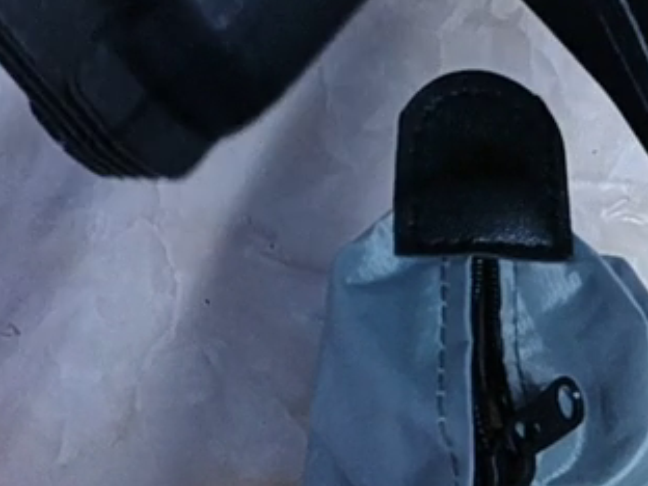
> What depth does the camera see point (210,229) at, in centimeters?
Its depth is about 22.0 centimeters.
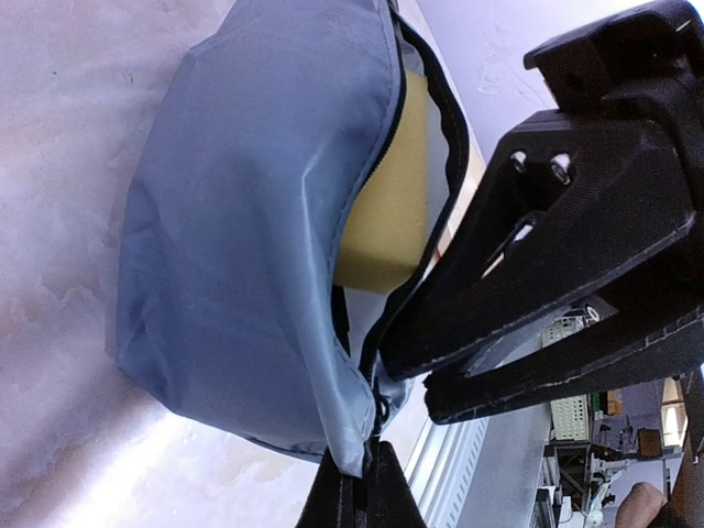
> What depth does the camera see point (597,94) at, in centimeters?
Its depth is about 7.5 centimeters.
